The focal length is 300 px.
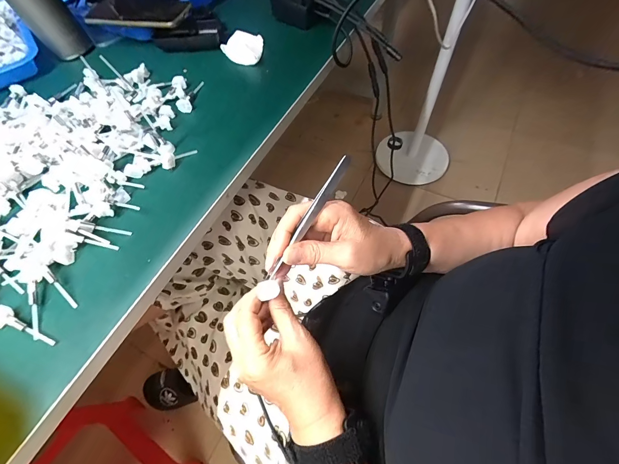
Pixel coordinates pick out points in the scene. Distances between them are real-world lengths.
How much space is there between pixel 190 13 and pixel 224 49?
11.2 cm

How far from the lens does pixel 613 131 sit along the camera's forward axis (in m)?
1.35

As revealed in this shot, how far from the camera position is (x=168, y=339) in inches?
23.00

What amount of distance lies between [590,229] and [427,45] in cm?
99.0

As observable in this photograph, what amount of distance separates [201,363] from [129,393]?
0.64 metres

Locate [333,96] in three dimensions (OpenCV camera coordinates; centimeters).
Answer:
(10.2, -57.6, 129.8)

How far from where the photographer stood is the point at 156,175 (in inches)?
14.05

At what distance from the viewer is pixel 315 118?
1.31 meters

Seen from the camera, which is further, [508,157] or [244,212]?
[508,157]

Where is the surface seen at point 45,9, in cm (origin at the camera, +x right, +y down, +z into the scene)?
(-40.2, -33.9, 46.4)

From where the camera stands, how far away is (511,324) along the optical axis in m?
0.23

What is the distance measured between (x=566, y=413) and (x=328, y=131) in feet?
4.12

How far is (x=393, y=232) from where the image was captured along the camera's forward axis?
0.31 m

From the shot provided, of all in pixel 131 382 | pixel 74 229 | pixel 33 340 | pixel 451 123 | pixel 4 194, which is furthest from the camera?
pixel 451 123

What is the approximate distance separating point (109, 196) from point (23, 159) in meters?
0.12

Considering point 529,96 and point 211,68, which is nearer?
point 211,68

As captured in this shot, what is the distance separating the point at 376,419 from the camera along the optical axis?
0.30 m

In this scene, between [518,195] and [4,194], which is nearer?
[4,194]

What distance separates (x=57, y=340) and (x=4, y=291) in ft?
0.28

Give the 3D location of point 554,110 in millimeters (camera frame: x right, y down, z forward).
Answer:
(1023, -508, 1272)

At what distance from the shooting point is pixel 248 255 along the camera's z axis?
1.521 feet

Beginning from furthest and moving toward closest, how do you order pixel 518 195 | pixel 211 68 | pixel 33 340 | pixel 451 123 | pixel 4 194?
pixel 451 123 > pixel 518 195 > pixel 211 68 > pixel 4 194 > pixel 33 340

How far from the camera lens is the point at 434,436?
0.22 metres
